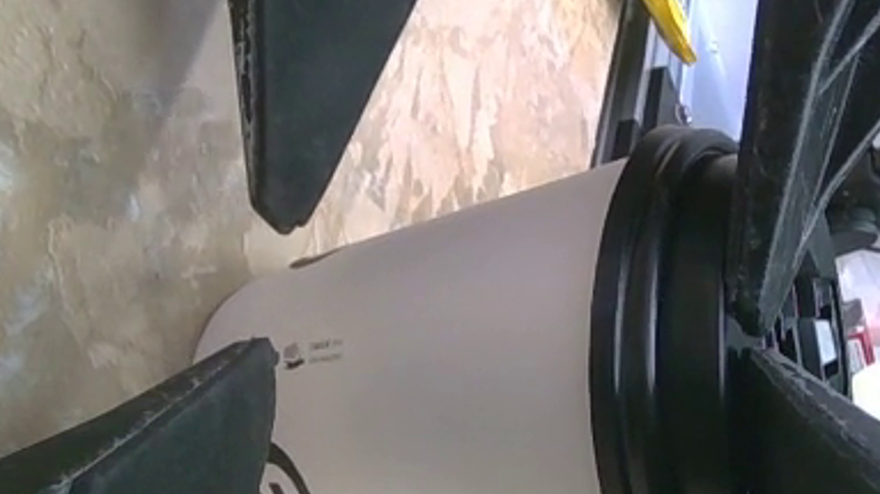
the takeout coffee @ (469, 394) separation from fingertips: 0.3 inches
